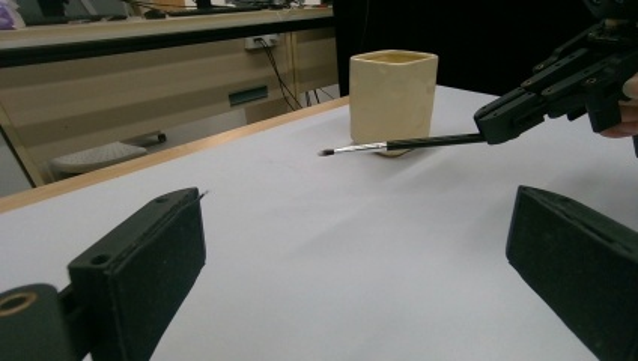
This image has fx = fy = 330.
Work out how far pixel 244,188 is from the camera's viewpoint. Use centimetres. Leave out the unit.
34.7
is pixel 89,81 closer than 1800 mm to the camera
Yes
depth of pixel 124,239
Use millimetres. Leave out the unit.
65
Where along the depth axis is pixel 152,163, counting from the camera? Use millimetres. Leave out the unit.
464
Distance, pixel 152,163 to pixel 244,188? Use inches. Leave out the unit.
7.8
